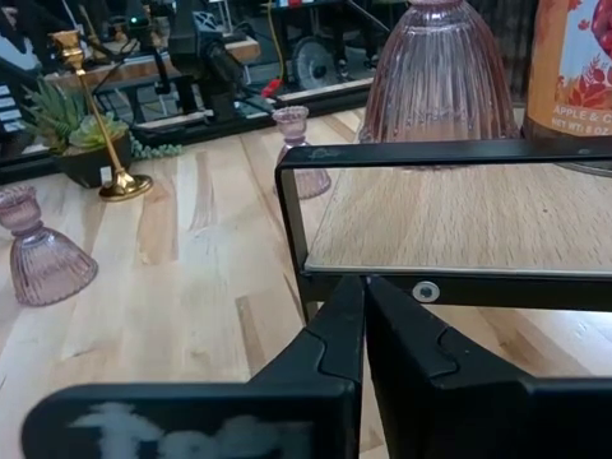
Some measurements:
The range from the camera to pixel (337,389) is four centimetres.
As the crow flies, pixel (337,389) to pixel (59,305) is forty centimetres.
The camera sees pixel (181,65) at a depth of sixty-three centimetres.
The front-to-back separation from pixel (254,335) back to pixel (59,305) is seven centimetres.
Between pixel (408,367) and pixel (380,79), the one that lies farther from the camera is pixel (380,79).
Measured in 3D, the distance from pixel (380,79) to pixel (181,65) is fifty-four centimetres.
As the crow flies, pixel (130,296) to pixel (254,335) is thirteen centimetres.
